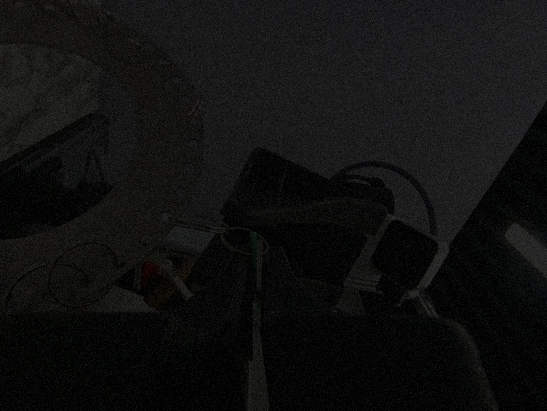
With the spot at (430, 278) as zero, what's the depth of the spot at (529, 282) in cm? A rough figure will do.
177 cm
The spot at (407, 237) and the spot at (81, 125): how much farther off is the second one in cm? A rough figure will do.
39 cm
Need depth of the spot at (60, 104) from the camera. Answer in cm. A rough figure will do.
55 cm
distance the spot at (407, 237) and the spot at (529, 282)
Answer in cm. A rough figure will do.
233 cm
